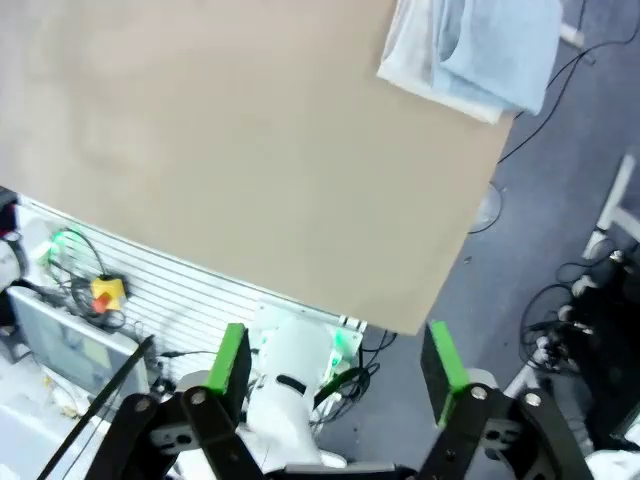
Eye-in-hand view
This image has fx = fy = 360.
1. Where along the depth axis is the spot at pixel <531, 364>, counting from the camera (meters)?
1.597 m
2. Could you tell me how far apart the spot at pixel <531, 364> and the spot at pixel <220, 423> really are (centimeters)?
196.0 cm
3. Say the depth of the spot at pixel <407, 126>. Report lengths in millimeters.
452 mm
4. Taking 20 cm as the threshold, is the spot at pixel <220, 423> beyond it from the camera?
no
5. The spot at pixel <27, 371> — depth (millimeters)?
2110 mm
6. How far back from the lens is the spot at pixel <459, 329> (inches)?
63.6 in
